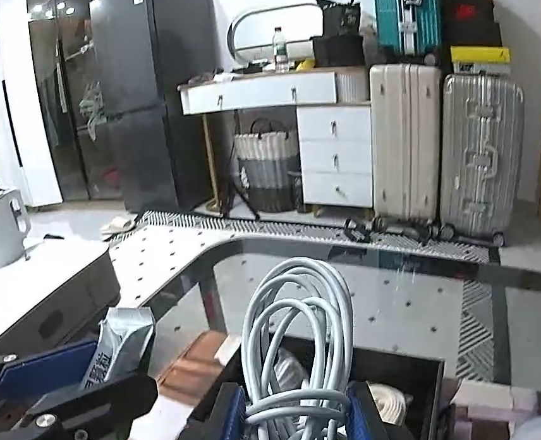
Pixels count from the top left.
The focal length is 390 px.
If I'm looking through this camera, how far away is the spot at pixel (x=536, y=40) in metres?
1.5
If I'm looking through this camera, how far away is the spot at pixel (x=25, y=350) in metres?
0.7
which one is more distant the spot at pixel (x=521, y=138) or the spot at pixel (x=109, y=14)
spot at pixel (x=109, y=14)
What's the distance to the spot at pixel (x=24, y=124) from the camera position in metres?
2.7
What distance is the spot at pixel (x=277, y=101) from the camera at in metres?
1.8
